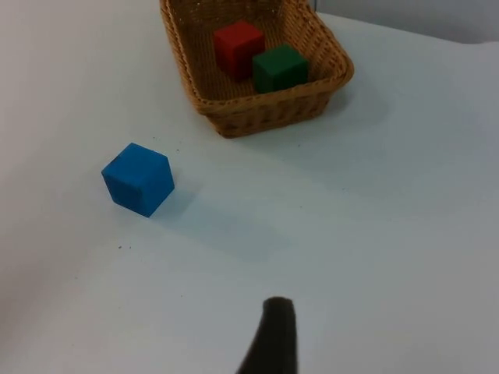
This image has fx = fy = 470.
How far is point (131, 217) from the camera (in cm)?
50.5
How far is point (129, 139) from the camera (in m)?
0.586
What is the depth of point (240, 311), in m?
0.427
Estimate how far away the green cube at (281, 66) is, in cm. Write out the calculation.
True span ≈ 6.8 cm
Edges: (253, 72), (307, 62)
Apparent span = √((307 − 253)² + (72 − 62)²) = 55 px
Depth = focal length × true span ÷ apparent span = 470 × 6.8 ÷ 55 = 58.1 cm
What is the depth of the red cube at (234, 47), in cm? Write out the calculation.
True span ≈ 6.7 cm
Edges: (223, 70), (248, 23)
Apparent span = √((248 − 223)² + (70 − 23)²) = 53 px
Depth = focal length × true span ÷ apparent span = 470 × 6.7 ÷ 53 = 59.4 cm
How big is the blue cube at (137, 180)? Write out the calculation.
True span ≈ 7.3 cm
Edges: (117, 203), (160, 154)
Apparent span = √((160 − 117)² + (203 − 154)²) = 65 px
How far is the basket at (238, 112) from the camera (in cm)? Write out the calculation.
True span ≈ 19.4 cm
Edges: (180, 73), (334, 37)
Apparent span = √((334 − 180)² + (73 − 37)²) = 158 px
Depth = focal length × true span ÷ apparent span = 470 × 19.4 ÷ 158 = 57.7 cm
